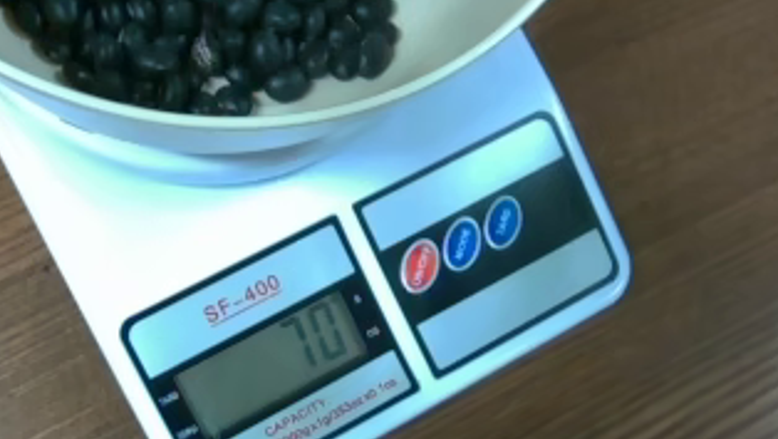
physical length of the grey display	5.2 cm
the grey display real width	2.0 cm
